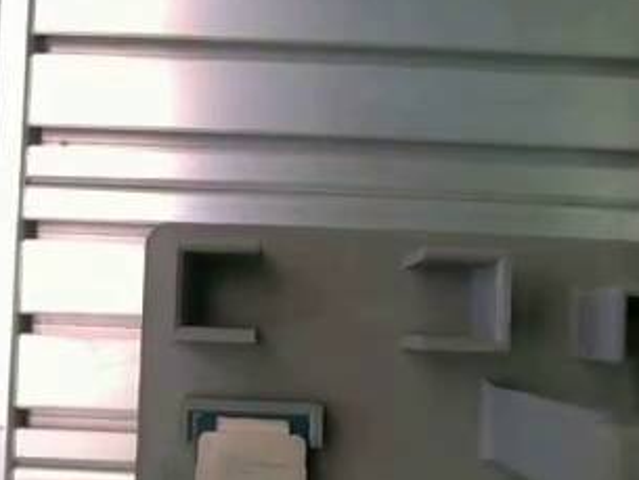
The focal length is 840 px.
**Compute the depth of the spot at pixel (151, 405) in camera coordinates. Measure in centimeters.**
33.4cm

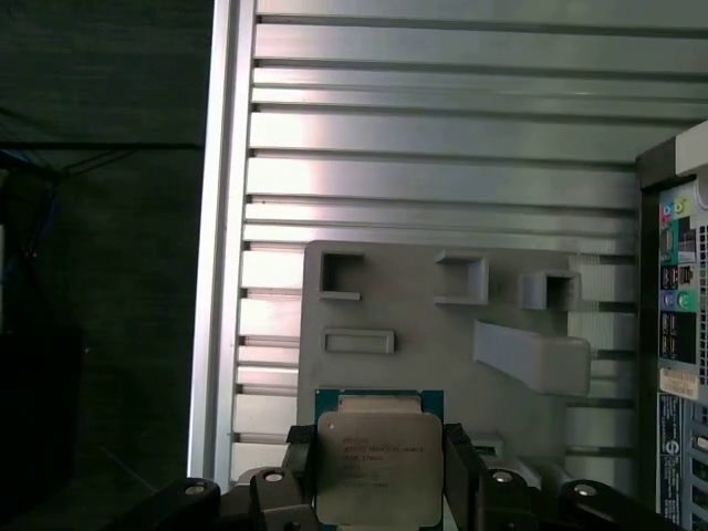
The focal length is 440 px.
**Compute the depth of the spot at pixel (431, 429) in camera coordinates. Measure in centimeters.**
14.8cm

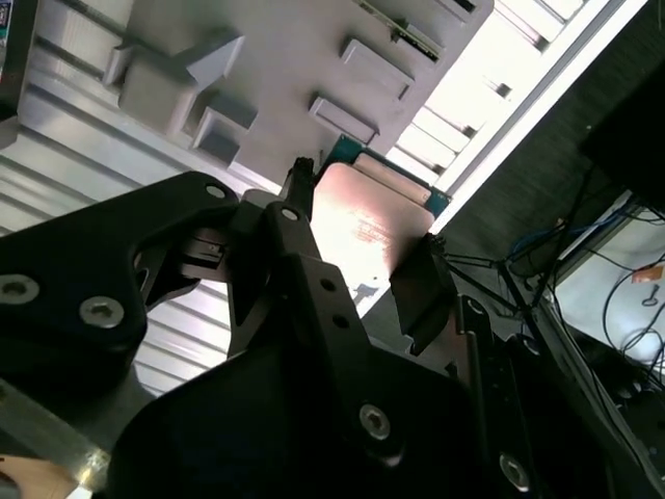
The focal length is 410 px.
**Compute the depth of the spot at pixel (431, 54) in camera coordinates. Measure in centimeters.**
28.5cm

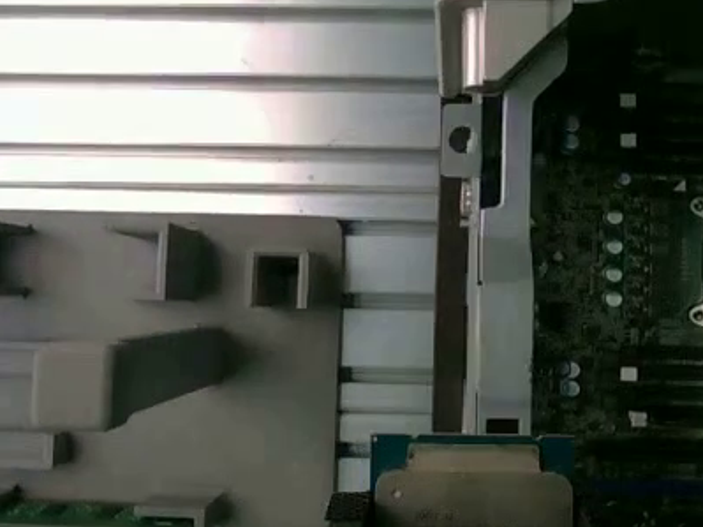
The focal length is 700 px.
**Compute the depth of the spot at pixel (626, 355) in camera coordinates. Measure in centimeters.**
34.1cm

